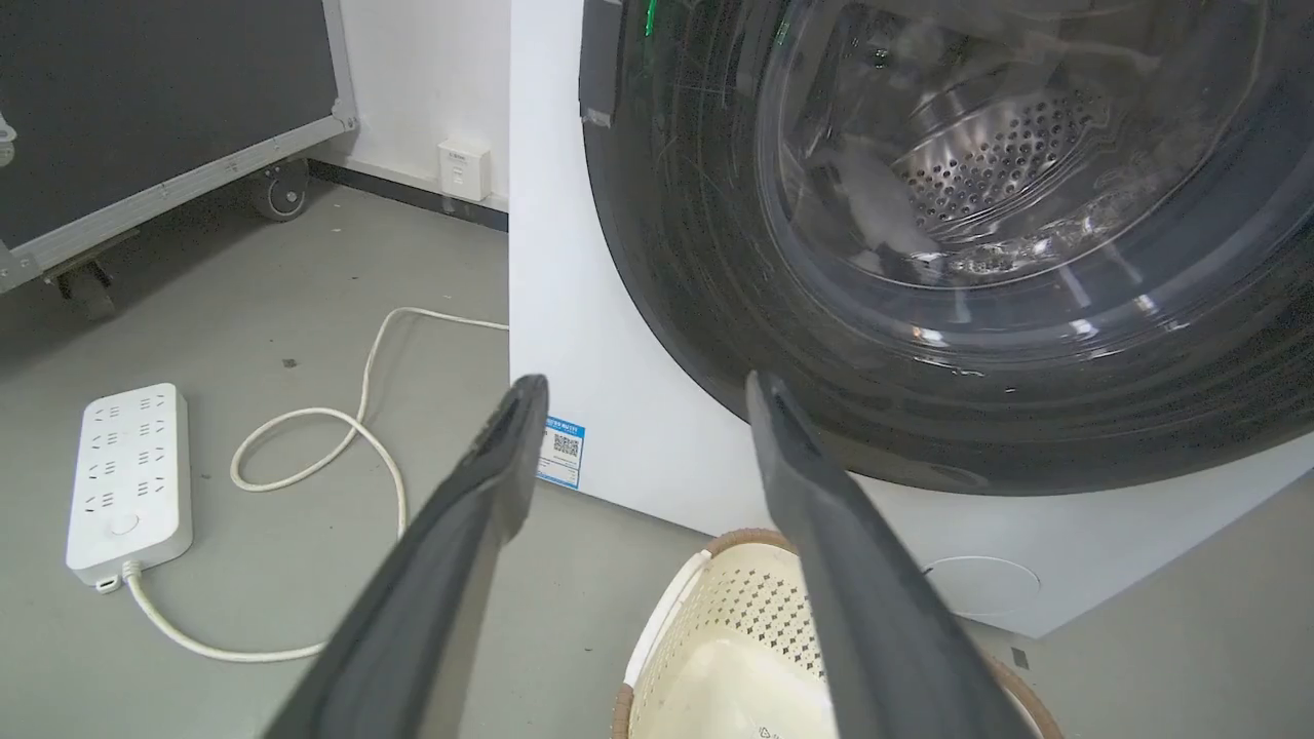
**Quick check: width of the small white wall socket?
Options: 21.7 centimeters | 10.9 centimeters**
10.9 centimeters

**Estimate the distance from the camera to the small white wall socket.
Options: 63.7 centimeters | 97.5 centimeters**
97.5 centimeters

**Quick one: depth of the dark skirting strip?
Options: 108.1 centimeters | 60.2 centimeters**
108.1 centimeters

